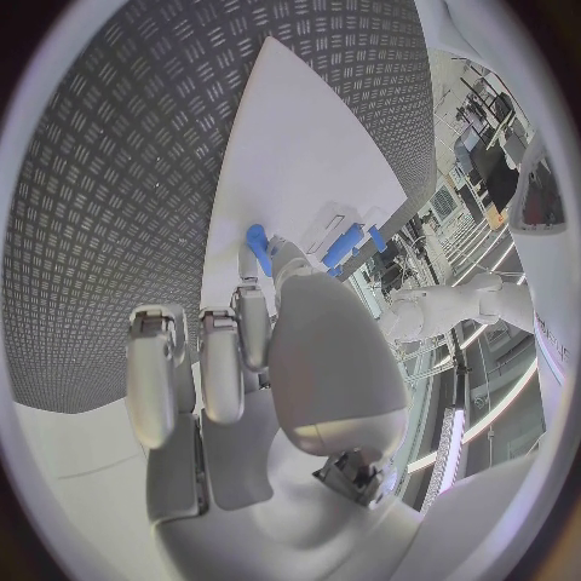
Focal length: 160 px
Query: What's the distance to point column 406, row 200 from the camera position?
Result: It's roughly 0.302 metres from the lens.
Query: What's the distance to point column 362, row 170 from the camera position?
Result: It's roughly 0.136 metres from the lens.
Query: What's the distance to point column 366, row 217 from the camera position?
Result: It's roughly 0.234 metres from the lens.
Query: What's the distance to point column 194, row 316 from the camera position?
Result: It's roughly 0.193 metres from the lens.
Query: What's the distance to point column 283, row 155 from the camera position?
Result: It's roughly 0.088 metres from the lens.
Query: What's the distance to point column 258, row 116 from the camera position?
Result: It's roughly 0.062 metres from the lens.
